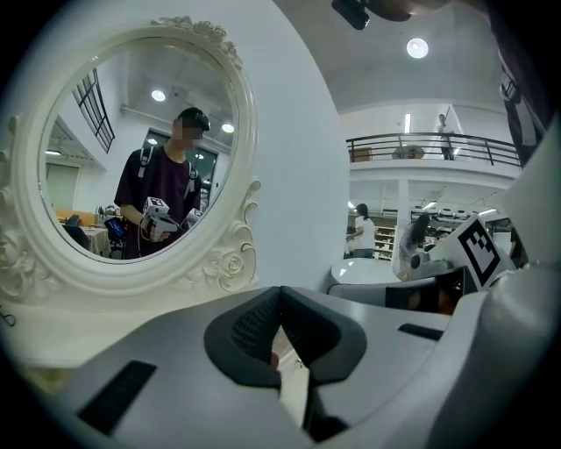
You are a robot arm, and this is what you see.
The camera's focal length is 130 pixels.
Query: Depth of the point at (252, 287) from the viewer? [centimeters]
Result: 37.7
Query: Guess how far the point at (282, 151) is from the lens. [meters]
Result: 0.482
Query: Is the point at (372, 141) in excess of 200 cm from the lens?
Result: Yes
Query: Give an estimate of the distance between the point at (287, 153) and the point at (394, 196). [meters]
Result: 3.744
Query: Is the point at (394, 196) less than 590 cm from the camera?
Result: Yes
